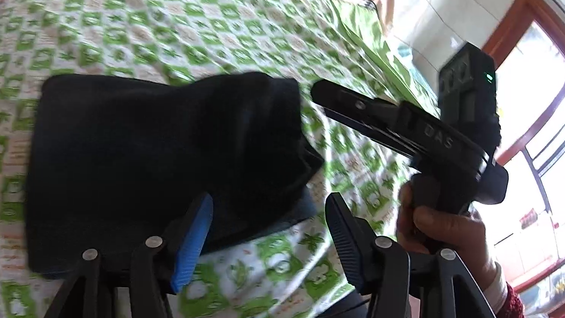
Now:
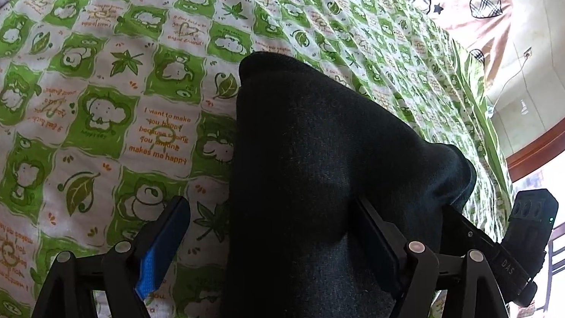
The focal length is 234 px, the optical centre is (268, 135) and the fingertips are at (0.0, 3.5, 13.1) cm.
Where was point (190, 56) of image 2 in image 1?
[35, 100]
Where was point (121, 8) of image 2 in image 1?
out of view
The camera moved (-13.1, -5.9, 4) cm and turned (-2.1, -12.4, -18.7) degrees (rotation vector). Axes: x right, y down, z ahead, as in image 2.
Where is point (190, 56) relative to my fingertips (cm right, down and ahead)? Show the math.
In image 1: (35, 100)
Lens distortion: too large to triangulate
Estimated depth ≈ 16.0 cm
Right of the camera ≈ -5.8 cm
Down from the camera ≈ -5.9 cm
From the fingertips = (right, down, depth) - fingertips = (-5.8, -5.9, 16.0) - (0.0, 3.5, 13.1) = (-5.8, -9.4, 2.9) cm
Would the fingertips close on that exact spot? no
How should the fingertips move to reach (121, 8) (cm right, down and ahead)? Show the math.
In image 1: out of view, so can't triangulate
Estimated depth ≈ 14.9 cm
Right of the camera ≈ -12.6 cm
Down from the camera ≈ -10.9 cm
From the fingertips = (right, down, depth) - fingertips = (-12.6, -10.9, 14.9) - (0.0, 3.5, 13.1) = (-12.6, -14.4, 1.8) cm
Would the fingertips close on that exact spot? no
